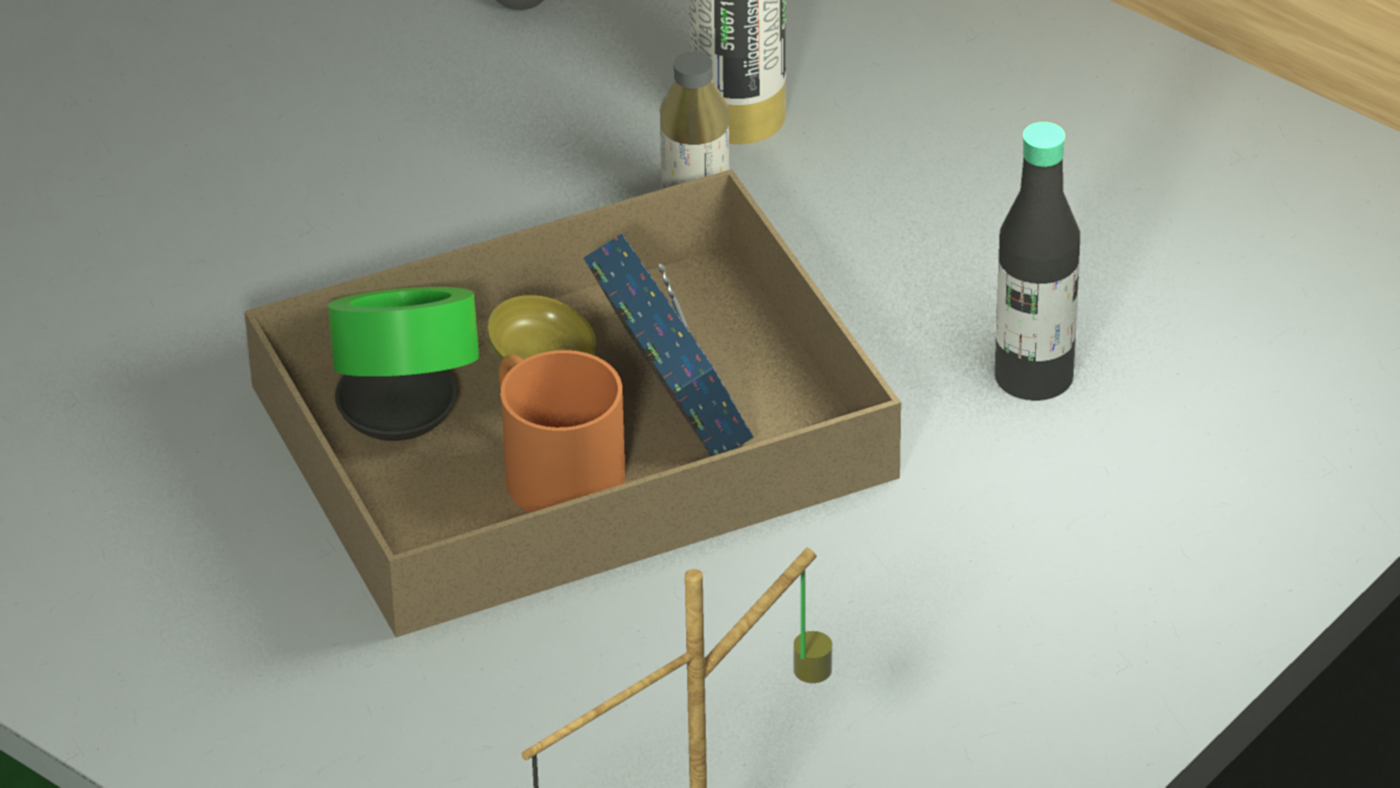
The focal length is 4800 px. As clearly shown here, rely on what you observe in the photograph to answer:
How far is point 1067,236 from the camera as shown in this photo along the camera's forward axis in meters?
3.524

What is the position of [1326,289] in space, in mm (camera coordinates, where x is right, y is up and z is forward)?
(483, 81, 3706)

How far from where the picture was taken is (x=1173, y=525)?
3509 mm

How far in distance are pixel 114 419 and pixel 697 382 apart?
1.487 ft

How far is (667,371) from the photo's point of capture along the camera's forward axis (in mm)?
3515

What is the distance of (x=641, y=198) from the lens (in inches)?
145.00

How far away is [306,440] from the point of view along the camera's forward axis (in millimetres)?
3520

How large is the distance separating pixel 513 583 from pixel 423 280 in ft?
0.992

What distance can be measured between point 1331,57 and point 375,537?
0.942m

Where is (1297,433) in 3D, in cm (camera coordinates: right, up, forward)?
(44.6, -2.9, 358.2)

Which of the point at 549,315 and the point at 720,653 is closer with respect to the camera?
the point at 720,653

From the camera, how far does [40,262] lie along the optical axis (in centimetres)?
375.4

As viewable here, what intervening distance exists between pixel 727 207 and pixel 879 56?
27.8 centimetres

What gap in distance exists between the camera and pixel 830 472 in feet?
11.536

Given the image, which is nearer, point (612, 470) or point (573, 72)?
point (612, 470)

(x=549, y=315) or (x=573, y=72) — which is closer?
(x=549, y=315)

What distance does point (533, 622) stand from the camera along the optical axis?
344.3 centimetres
